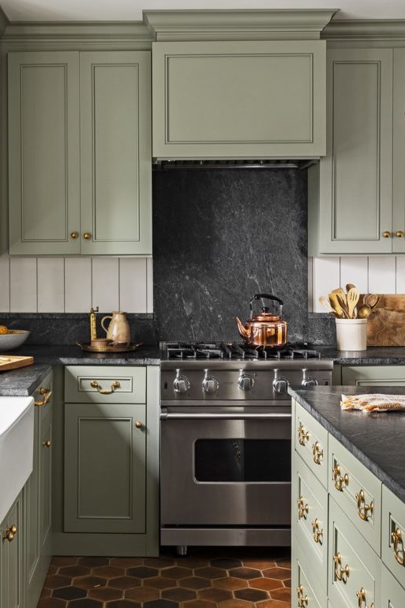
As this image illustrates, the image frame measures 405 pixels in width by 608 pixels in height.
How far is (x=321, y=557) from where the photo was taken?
248 cm

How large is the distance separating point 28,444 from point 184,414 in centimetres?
120

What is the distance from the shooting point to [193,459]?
12.9 feet

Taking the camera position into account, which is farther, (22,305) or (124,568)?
(22,305)

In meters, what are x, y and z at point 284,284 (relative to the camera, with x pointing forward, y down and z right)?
(4.62, -0.10, 0.44)

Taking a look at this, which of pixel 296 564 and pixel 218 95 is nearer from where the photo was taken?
pixel 296 564

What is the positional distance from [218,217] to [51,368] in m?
1.33

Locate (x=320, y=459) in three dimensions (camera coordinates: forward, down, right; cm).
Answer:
(250, 45, 34)

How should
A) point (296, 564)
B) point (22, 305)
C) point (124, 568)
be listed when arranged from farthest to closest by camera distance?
1. point (22, 305)
2. point (124, 568)
3. point (296, 564)

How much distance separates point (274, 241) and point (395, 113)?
2.87 feet

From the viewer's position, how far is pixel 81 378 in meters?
3.92

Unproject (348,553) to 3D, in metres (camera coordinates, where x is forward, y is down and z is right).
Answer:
(2.14, 0.63, 0.37)

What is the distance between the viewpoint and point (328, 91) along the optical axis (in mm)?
4299

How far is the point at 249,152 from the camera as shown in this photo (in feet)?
13.5

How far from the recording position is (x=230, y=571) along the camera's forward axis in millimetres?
3810

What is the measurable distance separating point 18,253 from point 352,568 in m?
2.62

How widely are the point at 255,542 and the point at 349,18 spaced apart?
8.30 feet

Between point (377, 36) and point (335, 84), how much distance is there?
12.1 inches

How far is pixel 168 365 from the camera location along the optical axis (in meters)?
3.89

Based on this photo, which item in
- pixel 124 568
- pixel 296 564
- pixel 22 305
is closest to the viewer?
pixel 296 564

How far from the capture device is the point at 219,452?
395 centimetres

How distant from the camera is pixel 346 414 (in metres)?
2.46
